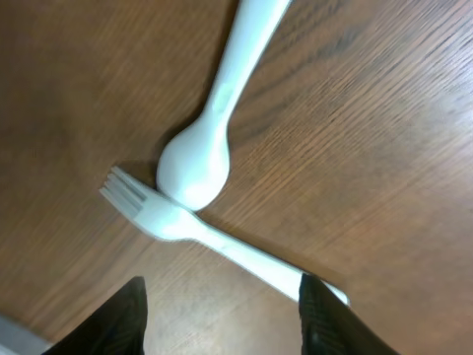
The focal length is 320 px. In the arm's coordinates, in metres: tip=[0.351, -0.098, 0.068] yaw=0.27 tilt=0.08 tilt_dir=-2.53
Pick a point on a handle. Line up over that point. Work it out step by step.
Handle: at (242, 38)
Spot straight below the gripper: (227, 181)
Offset right in the image ≈ 0.005 m
Offset up in the image ≈ 0.066 m
Image right, in the arm's axes = (cos(yaw), sin(yaw)) = (cos(0.27), sin(0.27)) = (0.964, 0.267)
Image up, in the arm's axes = (-sin(yaw), cos(yaw)) = (-0.267, 0.964)
Move = offset right × image right + offset up × image up = 0.005 × (0.964, 0.267) + 0.066 × (-0.267, 0.964) = (-0.013, 0.065) m
New position = tip + move = (0.351, -0.098) + (-0.013, 0.065) = (0.338, -0.033) m
Distance to move = √((-0.013)² + 0.065²) = 0.066 m
Lined up before moving (within 0.02 m)? 0.066 ≥ 0.02, so no
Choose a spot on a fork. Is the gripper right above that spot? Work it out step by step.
Fork: at (160, 217)
Spot straight below the gripper: (227, 181)
Offset right in the image ≈ -0.034 m
Offset up in the image ≈ -0.020 m
Image right, in the arm's axes = (cos(yaw), sin(yaw)) = (cos(0.27), sin(0.27)) = (0.964, 0.267)
Image up, in the arm's axes = (-sin(yaw), cos(yaw)) = (-0.267, 0.964)
Move = offset right × image right + offset up × image up = -0.034 × (0.964, 0.267) + (-0.020) × (-0.267, 0.964) = (-0.027, -0.028) m
New position = tip + move = (0.351, -0.098) + (-0.027, -0.028) = (0.324, -0.126) m
Distance to move = √((-0.027)² + (-0.028)²) = 0.039 m
Lined up (within 0.02 m)? 0.039 ≥ 0.02, so no
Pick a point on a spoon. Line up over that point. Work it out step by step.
Spoon: at (192, 171)
Spot straight below the gripper: (227, 181)
Offset right in the image ≈ -0.017 m
Offset up in the image ≈ 0.008 m
Image right, in the arm's axes = (cos(yaw), sin(yaw)) = (cos(0.27), sin(0.27)) = (0.964, 0.267)
Image up, in the arm's axes = (-sin(yaw), cos(yaw)) = (-0.267, 0.964)
Move = offset right × image right + offset up × image up = -0.017 × (0.964, 0.267) + 0.008 × (-0.267, 0.964) = (-0.019, 0.003) m
New position = tip + move = (0.351, -0.098) + (-0.019, 0.003) = (0.332, -0.095) m
Distance to move = √((-0.019)² + 0.003²) = 0.019 m
Lined up before moving (within 0.02 m)? 0.019 < 0.02, so yes
